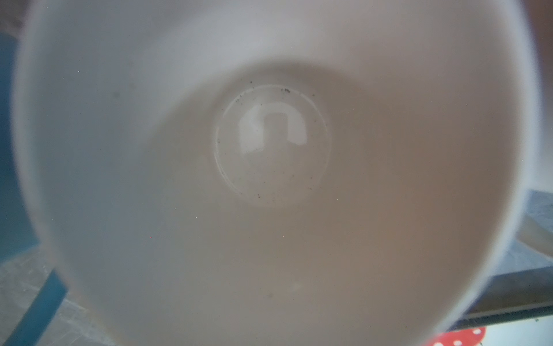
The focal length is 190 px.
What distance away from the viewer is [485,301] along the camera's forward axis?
0.470 ft

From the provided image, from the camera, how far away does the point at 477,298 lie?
145 mm

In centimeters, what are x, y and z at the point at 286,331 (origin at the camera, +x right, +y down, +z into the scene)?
(0.5, 4.6, 5.9)

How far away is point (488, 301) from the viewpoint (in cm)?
14.3

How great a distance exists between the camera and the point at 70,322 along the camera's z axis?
0.143 m

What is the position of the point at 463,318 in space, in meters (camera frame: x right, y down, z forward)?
(0.134, 0.096, 0.134)

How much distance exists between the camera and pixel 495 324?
13.0 centimetres

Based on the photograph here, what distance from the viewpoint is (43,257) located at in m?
0.138

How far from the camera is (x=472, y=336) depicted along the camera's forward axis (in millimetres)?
147

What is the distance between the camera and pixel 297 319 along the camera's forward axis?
0.061m

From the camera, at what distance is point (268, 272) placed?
7.9cm
